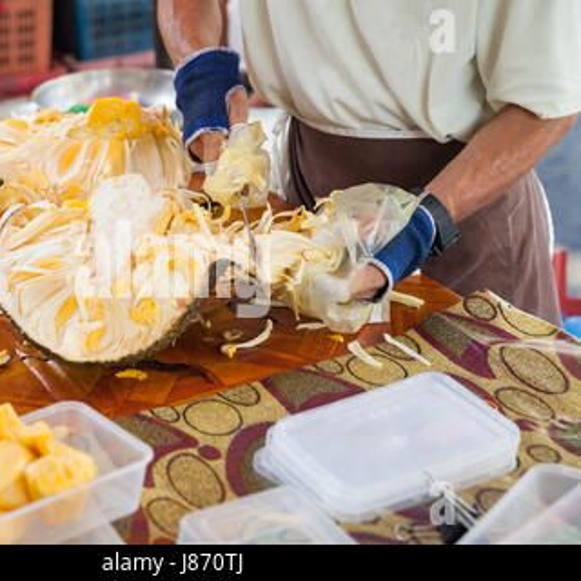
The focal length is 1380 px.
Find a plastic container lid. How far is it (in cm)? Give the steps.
Pixel: (391, 447)
Edges: (264, 462), (518, 429)
Apparent size = sqrt((518 - 264)**2 + (462 - 429)**2) = 256 px
Physical size ~ 18.7 cm
Depth = focal length * physical size / apparent size = 1380 * 18.7 / 256 = 100.8 cm
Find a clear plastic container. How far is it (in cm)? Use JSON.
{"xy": [68, 503], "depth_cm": 90.4}
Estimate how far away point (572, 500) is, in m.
0.95
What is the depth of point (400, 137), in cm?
136.3
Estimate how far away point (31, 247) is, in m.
1.17
